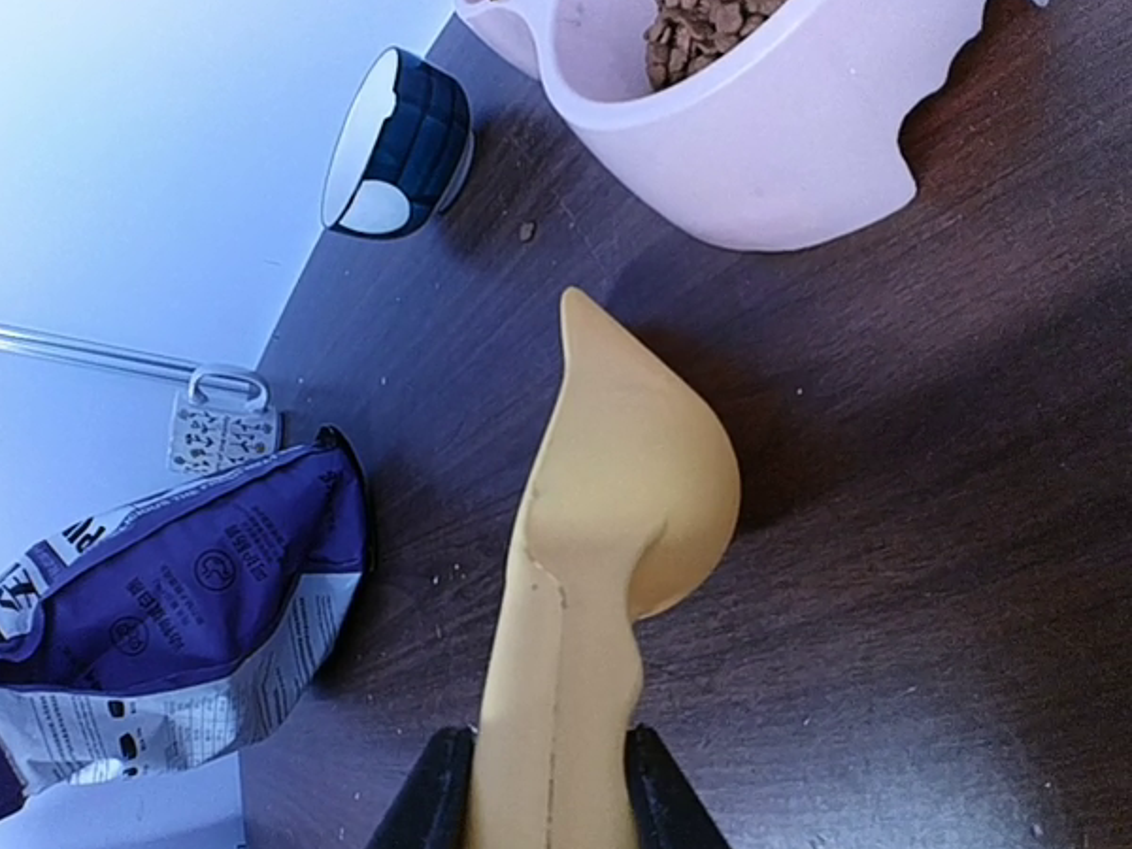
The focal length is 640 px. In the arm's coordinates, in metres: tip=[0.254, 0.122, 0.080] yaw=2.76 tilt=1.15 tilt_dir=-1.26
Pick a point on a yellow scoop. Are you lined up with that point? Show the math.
Yellow scoop: pixel (627, 516)
Spot straight below the gripper: (804, 705)
Gap right in the picture: about 0.002 m
Gap up in the picture: about 0.042 m
Picture right, in the arm's axes = (cos(yaw), sin(yaw)) = (cos(2.76), sin(2.76)) = (-0.928, 0.372)
Picture up, in the arm's axes = (-sin(yaw), cos(yaw)) = (-0.372, -0.928)
Move = gap right * picture right + gap up * picture up = 0.002 * (-0.928, 0.372) + 0.042 * (-0.372, -0.928) = (-0.017, -0.038) m
New position = tip + move = (0.254, 0.122) + (-0.017, -0.038) = (0.237, 0.084) m
Length of the move = sqrt((-0.017)^2 + (-0.038)^2) = 0.042 m
Lined up (within 0.02 m)? 0.042 >= 0.02, so no
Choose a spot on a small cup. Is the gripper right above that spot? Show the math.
Small cup: pixel (404, 148)
Spot straight below the gripper: (804, 705)
Gap right in the picture: about -0.139 m
Gap up in the picture: about 0.248 m
Picture right, in the arm's axes = (cos(yaw), sin(yaw)) = (cos(2.76), sin(2.76)) = (-0.928, 0.372)
Picture up, in the arm's axes = (-sin(yaw), cos(yaw)) = (-0.372, -0.928)
Move = gap right * picture right + gap up * picture up = -0.139 * (-0.928, 0.372) + 0.248 * (-0.372, -0.928) = (0.037, -0.282) m
New position = tip + move = (0.254, 0.122) + (0.037, -0.282) = (0.291, -0.160) m
Length of the move = sqrt(0.037^2 + (-0.282)^2) = 0.284 m
Lined up (within 0.02 m)? 0.284 >= 0.02, so no
